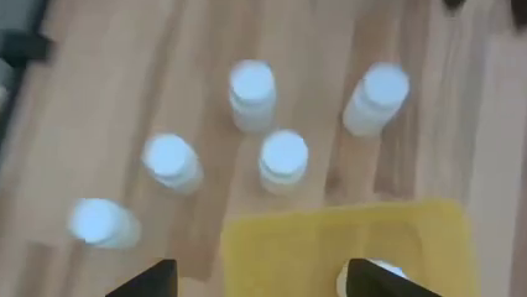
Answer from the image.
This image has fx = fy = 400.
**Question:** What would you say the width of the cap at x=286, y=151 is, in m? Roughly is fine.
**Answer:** The cap at x=286, y=151 is roughly 0.04 m across.

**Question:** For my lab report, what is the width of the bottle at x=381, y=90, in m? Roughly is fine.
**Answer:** The estimated width of the bottle at x=381, y=90 is 0.04 m.

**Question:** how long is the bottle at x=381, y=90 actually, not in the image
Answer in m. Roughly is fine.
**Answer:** The physical length of the bottle at x=381, y=90 comes to roughly 0.08 m.

